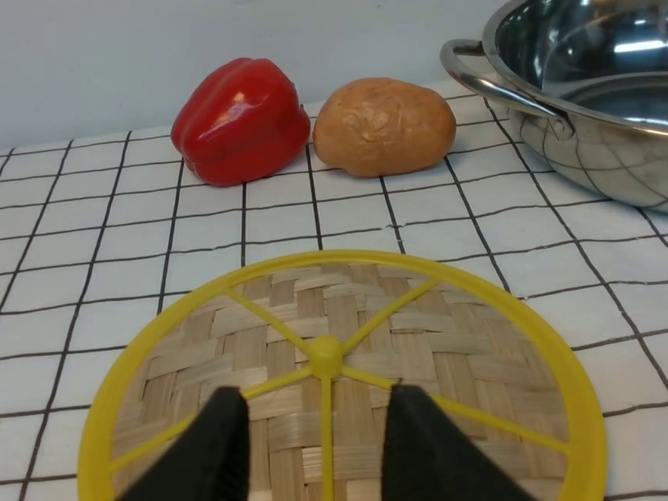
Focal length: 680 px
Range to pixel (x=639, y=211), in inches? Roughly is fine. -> 16 inches
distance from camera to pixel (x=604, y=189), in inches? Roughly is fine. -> 15 inches
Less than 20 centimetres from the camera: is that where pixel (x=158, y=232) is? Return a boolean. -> False
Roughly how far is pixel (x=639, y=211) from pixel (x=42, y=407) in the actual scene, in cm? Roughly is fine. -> 33 centimetres
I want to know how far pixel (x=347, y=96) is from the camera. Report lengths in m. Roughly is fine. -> 0.43 metres
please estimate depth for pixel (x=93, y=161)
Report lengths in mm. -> 505 millimetres
